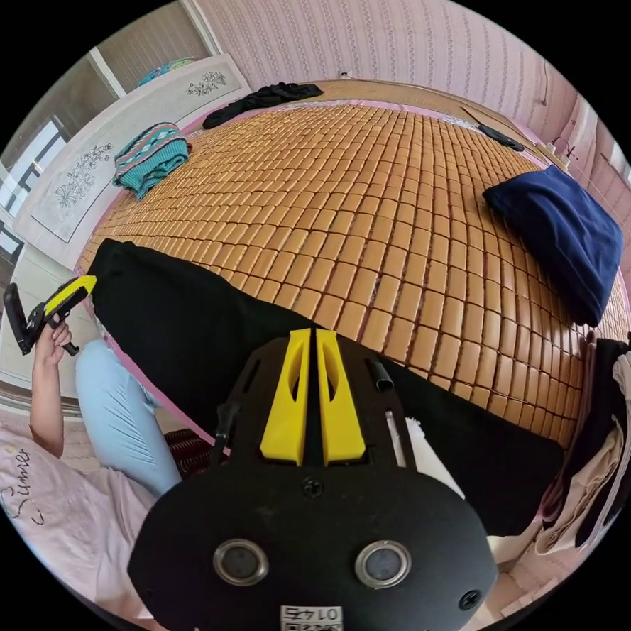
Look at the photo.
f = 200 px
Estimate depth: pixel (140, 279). 28 cm
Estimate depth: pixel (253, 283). 24 cm
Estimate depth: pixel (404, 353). 18 cm
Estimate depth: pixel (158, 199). 43 cm
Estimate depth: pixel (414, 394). 15 cm
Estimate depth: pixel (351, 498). 4 cm
